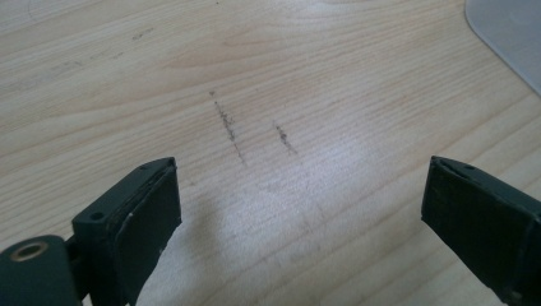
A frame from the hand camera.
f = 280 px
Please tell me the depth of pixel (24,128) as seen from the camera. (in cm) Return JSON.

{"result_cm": 13.1}

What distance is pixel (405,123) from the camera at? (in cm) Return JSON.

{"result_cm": 12.9}

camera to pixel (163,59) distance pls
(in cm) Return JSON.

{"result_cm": 14.6}

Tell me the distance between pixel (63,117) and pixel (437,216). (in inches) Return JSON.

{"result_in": 6.4}

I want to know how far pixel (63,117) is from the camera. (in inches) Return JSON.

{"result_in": 5.2}

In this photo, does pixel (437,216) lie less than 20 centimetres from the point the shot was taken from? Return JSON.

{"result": true}

